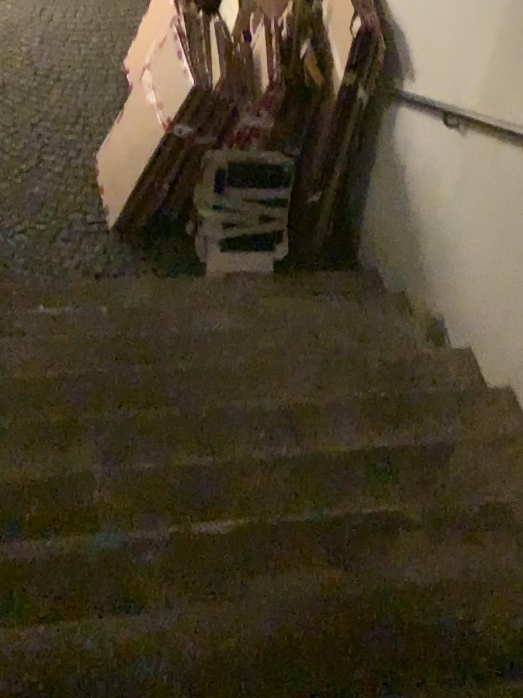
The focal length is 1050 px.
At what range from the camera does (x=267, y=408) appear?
3.37 meters

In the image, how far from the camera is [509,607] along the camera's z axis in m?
2.29

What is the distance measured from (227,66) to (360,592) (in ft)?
9.67

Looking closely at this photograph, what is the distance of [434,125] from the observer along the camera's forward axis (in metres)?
3.80

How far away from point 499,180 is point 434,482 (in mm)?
1039

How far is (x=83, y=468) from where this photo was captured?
2.95 meters

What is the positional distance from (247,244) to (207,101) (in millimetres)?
663

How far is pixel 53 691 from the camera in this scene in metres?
2.07

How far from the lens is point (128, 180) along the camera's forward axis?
4755 mm

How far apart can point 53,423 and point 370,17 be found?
2.16 meters

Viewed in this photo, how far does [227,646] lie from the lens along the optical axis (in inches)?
86.2

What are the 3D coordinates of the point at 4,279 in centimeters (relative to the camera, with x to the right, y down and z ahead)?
(-108, -29, 450)

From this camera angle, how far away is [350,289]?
459cm

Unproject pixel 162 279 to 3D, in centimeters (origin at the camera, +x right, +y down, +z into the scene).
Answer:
(-43, -30, 463)

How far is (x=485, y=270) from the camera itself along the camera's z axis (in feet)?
11.5

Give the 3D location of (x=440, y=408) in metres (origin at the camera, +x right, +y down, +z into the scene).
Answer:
(0.58, 0.19, 3.43)
